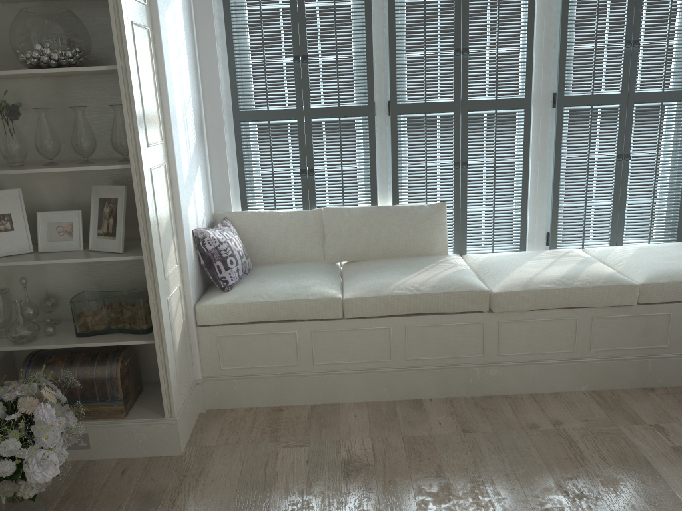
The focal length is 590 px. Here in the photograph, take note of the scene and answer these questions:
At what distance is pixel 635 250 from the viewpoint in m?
3.62

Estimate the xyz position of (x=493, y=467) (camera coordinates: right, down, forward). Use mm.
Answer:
(681, 949, 2642)

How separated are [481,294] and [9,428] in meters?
2.24

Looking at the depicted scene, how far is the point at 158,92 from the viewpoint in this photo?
278 cm

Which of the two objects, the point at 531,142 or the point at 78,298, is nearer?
the point at 78,298

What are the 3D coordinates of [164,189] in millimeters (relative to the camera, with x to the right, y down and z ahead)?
(-837, -315, 2806)

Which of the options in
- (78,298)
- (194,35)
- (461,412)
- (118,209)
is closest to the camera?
(118,209)

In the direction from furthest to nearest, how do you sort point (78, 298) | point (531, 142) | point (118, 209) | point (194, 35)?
point (531, 142) > point (194, 35) > point (78, 298) > point (118, 209)

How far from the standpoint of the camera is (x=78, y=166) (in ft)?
8.47

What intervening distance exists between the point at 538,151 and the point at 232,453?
2557 mm

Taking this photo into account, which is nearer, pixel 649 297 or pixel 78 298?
pixel 78 298

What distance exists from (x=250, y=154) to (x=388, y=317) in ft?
4.43

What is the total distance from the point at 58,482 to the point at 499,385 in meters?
2.26

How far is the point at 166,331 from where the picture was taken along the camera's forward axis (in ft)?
8.89

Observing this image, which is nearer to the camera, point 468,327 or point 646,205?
point 468,327

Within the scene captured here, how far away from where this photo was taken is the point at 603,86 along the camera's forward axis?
366 centimetres

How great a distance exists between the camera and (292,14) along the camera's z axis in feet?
11.3

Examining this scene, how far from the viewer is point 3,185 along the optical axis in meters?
2.88

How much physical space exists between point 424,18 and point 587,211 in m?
1.58

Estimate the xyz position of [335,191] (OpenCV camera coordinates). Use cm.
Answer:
(-4, -40, 373)

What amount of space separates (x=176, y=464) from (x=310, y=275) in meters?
1.22

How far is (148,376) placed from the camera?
10.4 ft

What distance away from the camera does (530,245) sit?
389cm
